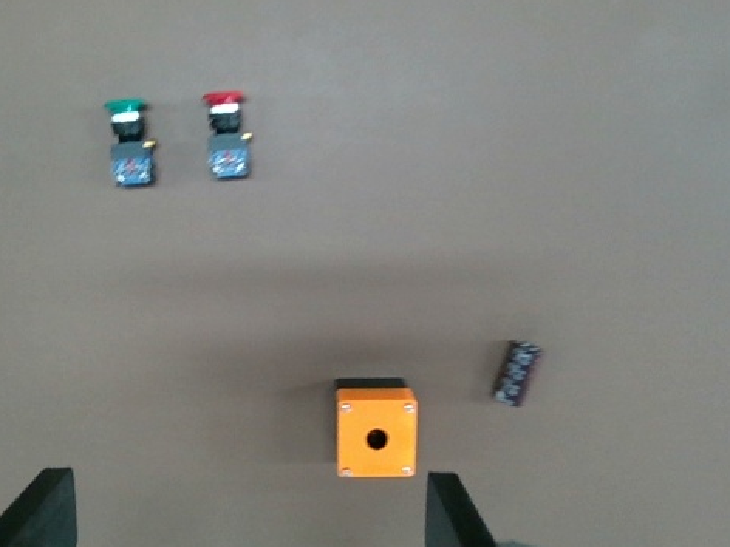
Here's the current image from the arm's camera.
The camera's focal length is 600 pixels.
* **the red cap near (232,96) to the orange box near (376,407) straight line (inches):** 12.5
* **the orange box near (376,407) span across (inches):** 2.9
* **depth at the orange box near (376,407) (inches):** 22.0
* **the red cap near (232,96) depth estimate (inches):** 21.5
